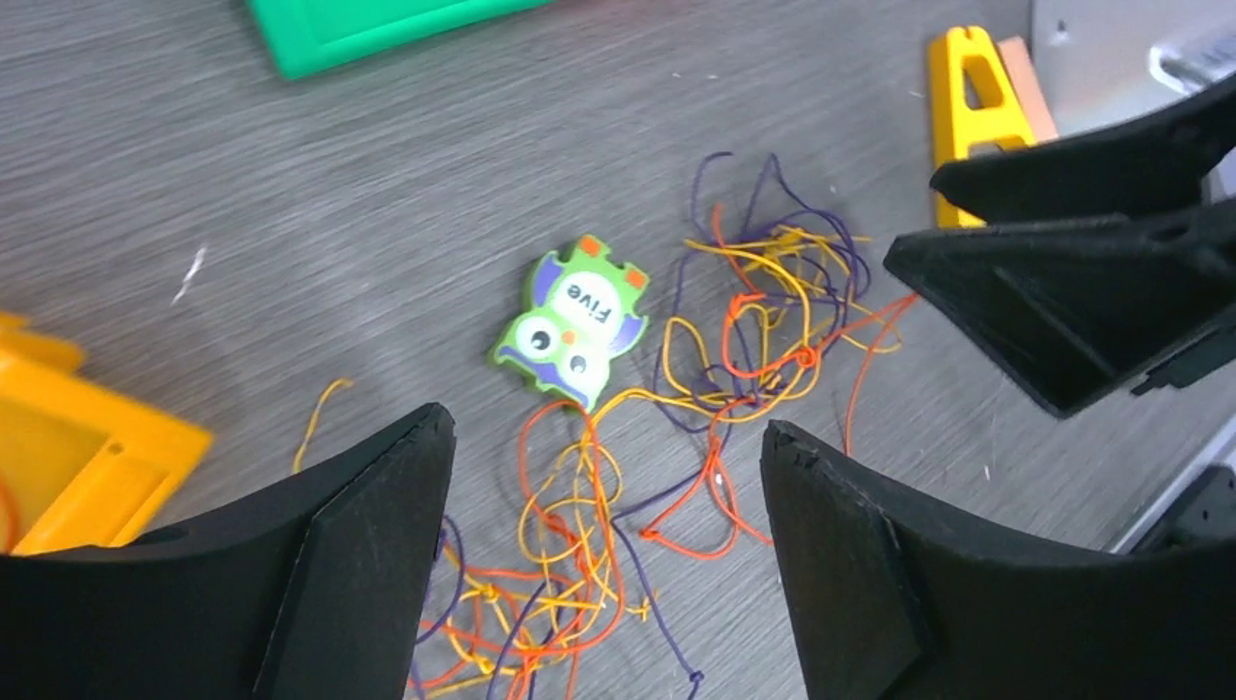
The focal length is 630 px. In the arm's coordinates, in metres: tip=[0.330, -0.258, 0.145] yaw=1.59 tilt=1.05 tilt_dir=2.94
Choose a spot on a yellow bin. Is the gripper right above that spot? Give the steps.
Yellow bin: pixel (101, 455)
Where the gripper would land: (498, 433)
Error right in the image ≈ -0.126 m
Error up in the image ≈ -0.008 m
Image right, in the arm's axes = (cos(yaw), sin(yaw)) = (cos(1.59), sin(1.59)) = (-0.019, 1.000)
Image up, in the arm's axes = (-sin(yaw), cos(yaw)) = (-1.000, -0.019)
Move = error right * image right + error up * image up = -0.126 * (-0.019, 1.000) + (-0.008) * (-1.000, -0.019) = (0.010, -0.126) m
New position = tip + move = (0.330, -0.258) + (0.010, -0.126) = (0.340, -0.384) m
Length of the move = sqrt(0.010^2 + (-0.126)^2) = 0.126 m
Lined up (within 0.02 m)? 0.126 >= 0.02, so no
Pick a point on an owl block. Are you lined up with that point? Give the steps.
Owl block: pixel (580, 327)
Where the gripper would land: (498, 433)
Error right in the image ≈ 0.030 m
Error up in the image ≈ 0.045 m
Image right, in the arm's axes = (cos(yaw), sin(yaw)) = (cos(1.59), sin(1.59)) = (-0.019, 1.000)
Image up, in the arm's axes = (-sin(yaw), cos(yaw)) = (-1.000, -0.019)
Move = error right * image right + error up * image up = 0.030 * (-0.019, 1.000) + 0.045 * (-1.000, -0.019) = (-0.046, 0.029) m
New position = tip + move = (0.330, -0.258) + (-0.046, 0.029) = (0.284, -0.229) m
Length of the move = sqrt((-0.046)^2 + 0.029^2) = 0.054 m
Lined up (within 0.02 m)? 0.054 >= 0.02, so no
